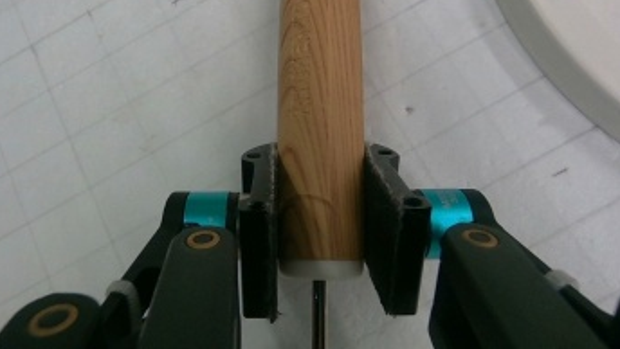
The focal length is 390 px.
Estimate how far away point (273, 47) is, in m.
0.127
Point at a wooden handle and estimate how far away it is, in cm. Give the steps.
Location: (319, 58)
Endpoints: (280, 112), (361, 112)
Size in the image = 361 − 280 = 81 px
Real size ≈ 1.7 cm
Depth = focal length × real size ÷ size in the image = 390 × 1.7 ÷ 81 = 8.2 cm
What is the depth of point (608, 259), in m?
0.104
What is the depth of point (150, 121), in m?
0.129
